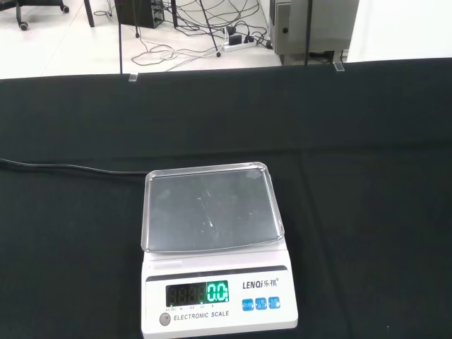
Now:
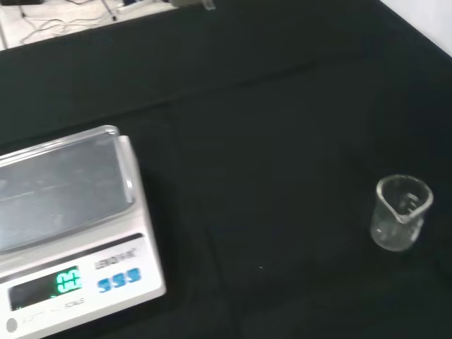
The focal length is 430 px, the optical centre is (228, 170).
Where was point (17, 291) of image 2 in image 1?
[172, 290]
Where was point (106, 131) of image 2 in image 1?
[257, 166]
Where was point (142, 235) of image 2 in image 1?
[285, 268]
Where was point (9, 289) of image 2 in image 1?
[167, 287]
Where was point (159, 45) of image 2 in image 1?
[294, 96]
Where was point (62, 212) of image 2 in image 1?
[218, 231]
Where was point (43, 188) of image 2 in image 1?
[202, 206]
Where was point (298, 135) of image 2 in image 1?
[427, 208]
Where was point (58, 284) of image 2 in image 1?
[207, 293]
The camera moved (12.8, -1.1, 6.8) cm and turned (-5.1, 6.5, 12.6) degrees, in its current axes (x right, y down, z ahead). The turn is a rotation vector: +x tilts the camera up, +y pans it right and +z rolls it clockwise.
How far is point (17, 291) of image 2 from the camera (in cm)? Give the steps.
In image 1: (172, 290)
Lens distortion: small
With the camera's turn undone = (172, 290) rotated by (5.1, -6.5, -12.6) degrees = (147, 266)
Shift in x = 147 - 17 = 130 px
Pixels from centre = 147 - 228 = -81 px
Depth = (focal length * move right - pixels from centre * move ahead) / shift = (430 * 12.8 - (-81) * 6.8) / 130 = (5504 - (-550.8)) / 130 = 6054.8 / 130 = 46.6 cm
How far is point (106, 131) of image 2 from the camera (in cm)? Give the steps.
In image 1: (257, 166)
Lens distortion: small
With the camera's turn undone = (257, 166) rotated by (5.1, -6.5, -12.6) degrees = (203, 127)
Shift in x = 203 - 106 = 97 px
Pixels from centre = 203 - 228 = -25 px
Depth = (focal length * move right - pixels from centre * move ahead) / shift = (430 * 12.8 - (-25) * 6.8) / 97 = (5504 - (-170)) / 97 = 5674 / 97 = 58.5 cm
